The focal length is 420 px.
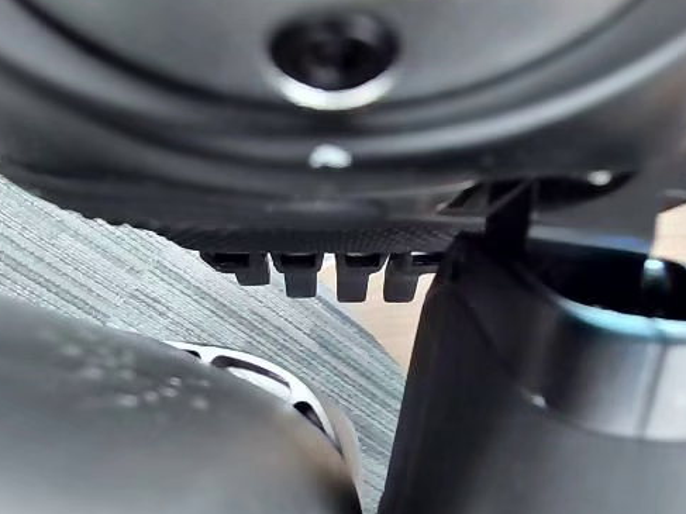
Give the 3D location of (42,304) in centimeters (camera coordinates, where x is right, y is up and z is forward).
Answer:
(-31.0, -5.0, 42.7)

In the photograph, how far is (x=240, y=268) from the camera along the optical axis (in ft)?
0.399

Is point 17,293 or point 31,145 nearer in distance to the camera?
point 31,145

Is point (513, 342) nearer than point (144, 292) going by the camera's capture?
Yes

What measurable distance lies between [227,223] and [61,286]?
1.533 ft

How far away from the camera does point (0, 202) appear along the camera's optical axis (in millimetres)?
430

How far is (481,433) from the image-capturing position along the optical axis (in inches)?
1.96

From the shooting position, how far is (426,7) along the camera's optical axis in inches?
1.69

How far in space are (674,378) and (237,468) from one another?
0.052 meters

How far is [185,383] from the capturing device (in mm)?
63

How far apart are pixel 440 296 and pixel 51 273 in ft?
1.616

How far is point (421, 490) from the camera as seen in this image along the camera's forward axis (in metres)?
0.057

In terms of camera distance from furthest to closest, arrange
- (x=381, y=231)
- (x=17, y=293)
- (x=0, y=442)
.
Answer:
(x=17, y=293) → (x=381, y=231) → (x=0, y=442)

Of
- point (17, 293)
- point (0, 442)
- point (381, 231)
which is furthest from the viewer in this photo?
point (17, 293)

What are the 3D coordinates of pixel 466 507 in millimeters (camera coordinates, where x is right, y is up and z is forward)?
(16, -32, 50)

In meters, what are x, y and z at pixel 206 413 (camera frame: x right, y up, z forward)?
(-0.020, -0.023, 0.060)

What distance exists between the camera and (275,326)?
0.551m

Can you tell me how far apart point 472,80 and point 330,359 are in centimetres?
56.1

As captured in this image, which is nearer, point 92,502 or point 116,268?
point 92,502

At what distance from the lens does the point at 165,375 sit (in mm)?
61

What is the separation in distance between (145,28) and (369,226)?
3.8 centimetres

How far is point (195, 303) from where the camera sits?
0.505 metres

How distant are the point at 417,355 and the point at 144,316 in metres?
0.472
